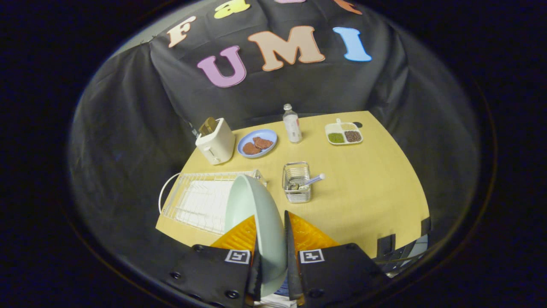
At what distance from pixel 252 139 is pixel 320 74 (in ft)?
1.845

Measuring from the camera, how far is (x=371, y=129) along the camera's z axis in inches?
21.67

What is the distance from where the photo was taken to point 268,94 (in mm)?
768

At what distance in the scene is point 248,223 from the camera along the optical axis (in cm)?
11.1

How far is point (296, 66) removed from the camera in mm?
594

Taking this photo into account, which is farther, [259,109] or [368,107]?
[259,109]

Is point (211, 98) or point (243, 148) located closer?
point (243, 148)

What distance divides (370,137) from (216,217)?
71.8cm

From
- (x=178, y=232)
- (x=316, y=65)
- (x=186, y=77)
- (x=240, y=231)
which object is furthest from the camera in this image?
(x=186, y=77)

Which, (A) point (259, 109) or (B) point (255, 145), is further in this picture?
(A) point (259, 109)

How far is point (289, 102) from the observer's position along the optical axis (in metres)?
0.794

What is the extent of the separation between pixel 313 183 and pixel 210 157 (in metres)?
0.488

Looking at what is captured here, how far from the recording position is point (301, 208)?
1.294 feet

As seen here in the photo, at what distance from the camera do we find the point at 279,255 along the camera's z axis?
76 millimetres

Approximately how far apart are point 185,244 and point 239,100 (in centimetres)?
94.2

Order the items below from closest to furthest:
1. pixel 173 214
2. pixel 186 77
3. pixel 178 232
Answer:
pixel 178 232
pixel 173 214
pixel 186 77

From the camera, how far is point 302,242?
3.25 inches

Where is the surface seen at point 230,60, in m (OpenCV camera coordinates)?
(-0.277, -0.658, 0.582)

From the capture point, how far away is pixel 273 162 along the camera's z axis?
0.566 meters

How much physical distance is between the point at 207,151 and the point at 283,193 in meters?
0.413

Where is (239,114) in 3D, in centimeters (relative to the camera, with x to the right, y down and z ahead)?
(-26.1, -35.7, 90.1)

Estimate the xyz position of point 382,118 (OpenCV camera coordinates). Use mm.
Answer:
(666, -300, 671)

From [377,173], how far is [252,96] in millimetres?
814
